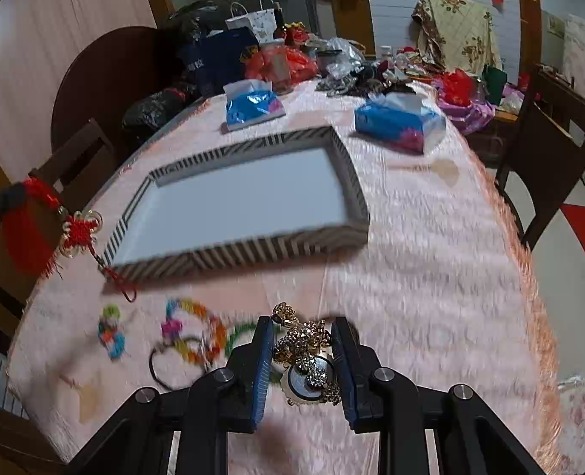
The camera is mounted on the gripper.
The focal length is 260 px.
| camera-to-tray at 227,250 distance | 9.7 inches |
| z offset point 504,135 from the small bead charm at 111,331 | 40.3 inches |
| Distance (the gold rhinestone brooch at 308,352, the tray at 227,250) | 6.3 inches |
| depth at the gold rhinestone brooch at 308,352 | 4.3 inches |
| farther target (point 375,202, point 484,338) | point 375,202 |
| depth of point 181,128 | 26.3 inches |
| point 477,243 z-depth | 8.9 inches |
